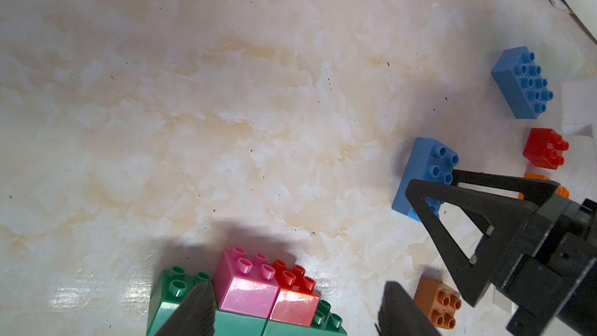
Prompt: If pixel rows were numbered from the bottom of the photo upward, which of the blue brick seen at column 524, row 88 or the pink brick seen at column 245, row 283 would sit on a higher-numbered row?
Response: the blue brick

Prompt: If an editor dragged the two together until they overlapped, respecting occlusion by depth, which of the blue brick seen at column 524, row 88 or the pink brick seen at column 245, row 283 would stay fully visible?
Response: the pink brick

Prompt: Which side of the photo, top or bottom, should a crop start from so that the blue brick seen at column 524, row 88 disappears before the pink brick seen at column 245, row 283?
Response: top

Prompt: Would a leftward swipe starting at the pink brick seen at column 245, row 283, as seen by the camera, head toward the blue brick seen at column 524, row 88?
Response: no

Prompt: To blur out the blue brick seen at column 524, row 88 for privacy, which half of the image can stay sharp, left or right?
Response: left

